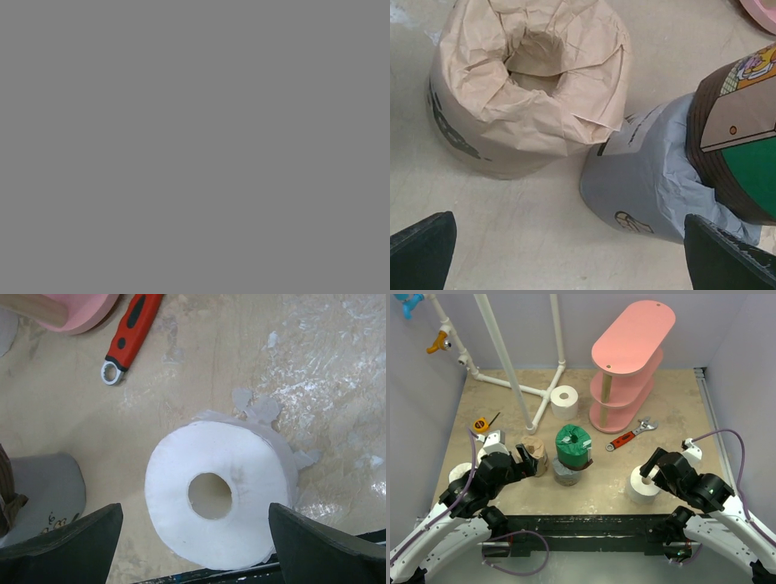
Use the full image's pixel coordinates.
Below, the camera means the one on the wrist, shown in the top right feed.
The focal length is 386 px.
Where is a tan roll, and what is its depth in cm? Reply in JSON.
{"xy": [527, 65], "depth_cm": 23.7}
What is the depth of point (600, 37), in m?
0.213
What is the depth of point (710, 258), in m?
0.117
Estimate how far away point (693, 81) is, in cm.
39.8
